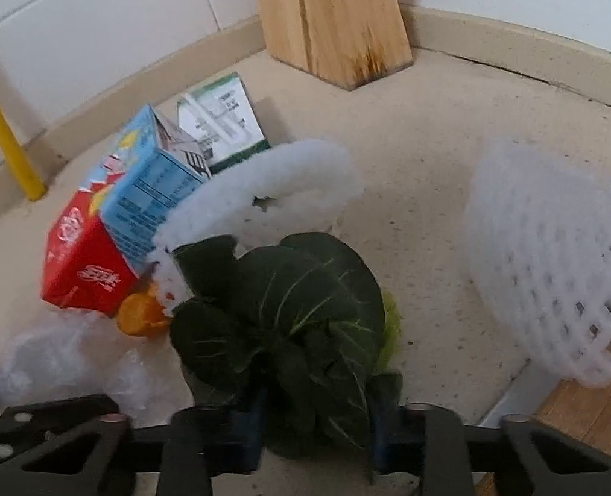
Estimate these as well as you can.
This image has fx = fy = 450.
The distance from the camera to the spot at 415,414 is 4 in.
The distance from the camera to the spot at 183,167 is 8 in.
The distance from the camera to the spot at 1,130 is 13 in.
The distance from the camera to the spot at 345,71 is 14 in.
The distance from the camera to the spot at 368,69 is 14 in.
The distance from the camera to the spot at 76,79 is 16 in.
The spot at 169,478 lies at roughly 3 in from the camera.
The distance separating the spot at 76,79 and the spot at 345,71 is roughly 11 in.
